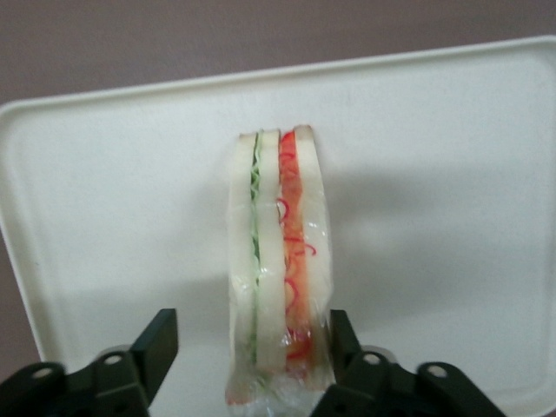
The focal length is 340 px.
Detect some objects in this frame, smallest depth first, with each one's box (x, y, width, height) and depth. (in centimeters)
1. wrapped sandwich: [226, 126, 108, 290]; 14.5 cm
2. white tray: [0, 37, 556, 380]; 22.7 cm

